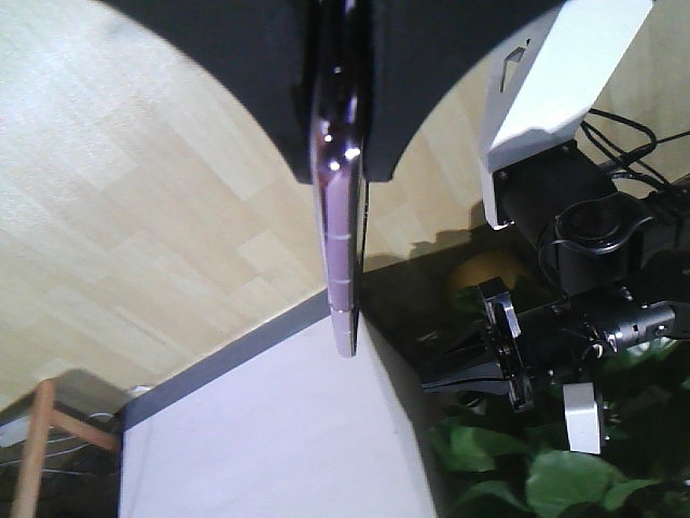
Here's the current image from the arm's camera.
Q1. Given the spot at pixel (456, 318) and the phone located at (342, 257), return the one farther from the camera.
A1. Farther: the spot at pixel (456, 318)

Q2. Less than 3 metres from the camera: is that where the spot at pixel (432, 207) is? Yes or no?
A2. Yes.

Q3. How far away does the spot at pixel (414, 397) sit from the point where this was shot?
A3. The camera is 1.67 metres from the spot at pixel (414, 397).

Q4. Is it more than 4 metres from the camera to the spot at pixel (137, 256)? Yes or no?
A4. No.

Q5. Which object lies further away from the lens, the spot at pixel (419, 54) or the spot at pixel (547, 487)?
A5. the spot at pixel (547, 487)

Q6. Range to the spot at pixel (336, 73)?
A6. Around 0.09 metres.

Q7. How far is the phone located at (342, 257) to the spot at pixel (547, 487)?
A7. Roughly 1.06 metres in a straight line.

